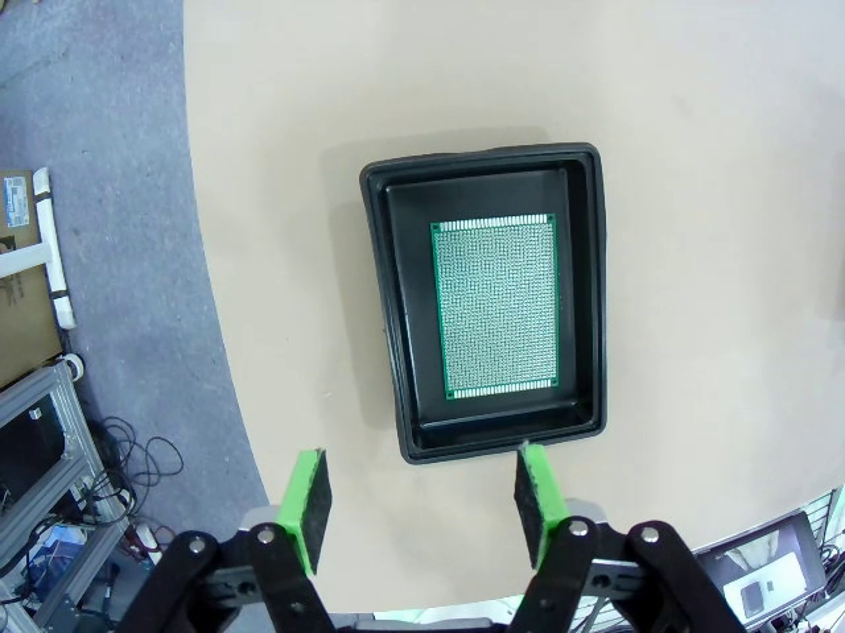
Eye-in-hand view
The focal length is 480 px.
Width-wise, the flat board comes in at 3 in.
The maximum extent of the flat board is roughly 5 in.
